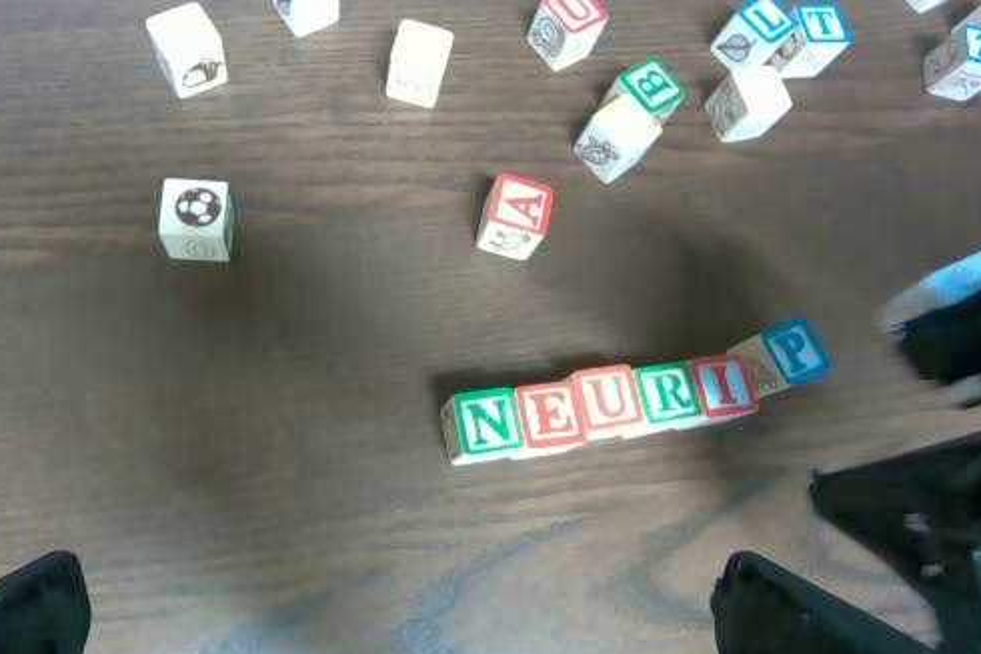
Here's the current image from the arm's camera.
Q: Leave the rightmost of the two items and take the other. Which one gets taken, the cube at (x=197, y=211) or the green block at (x=667, y=397)?
A: the cube
Q: To slide the green block at (x=667, y=397) away from the cube at (x=197, y=211), which way do I push it, right or left, from the camera's view?
A: right
